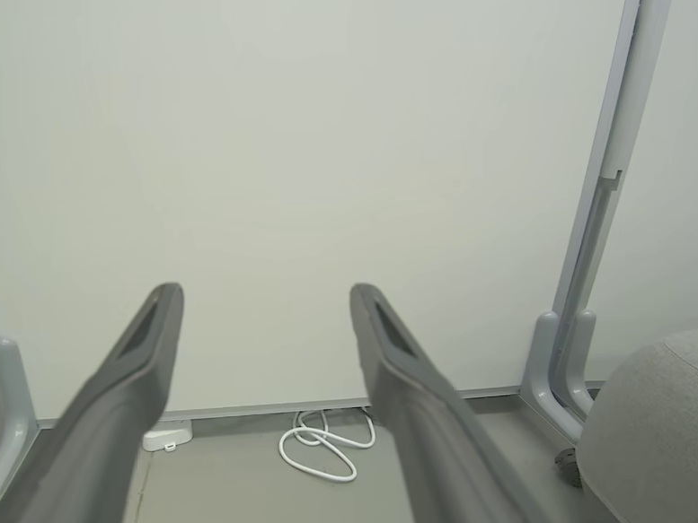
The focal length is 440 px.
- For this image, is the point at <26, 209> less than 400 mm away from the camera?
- no
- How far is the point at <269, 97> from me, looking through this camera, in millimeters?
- approximately 613 mm
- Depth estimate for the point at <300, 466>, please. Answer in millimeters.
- approximately 766 mm
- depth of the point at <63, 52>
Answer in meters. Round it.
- approximately 0.52 m
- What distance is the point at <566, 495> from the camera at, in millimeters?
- approximately 778 mm
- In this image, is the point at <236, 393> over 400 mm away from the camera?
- yes
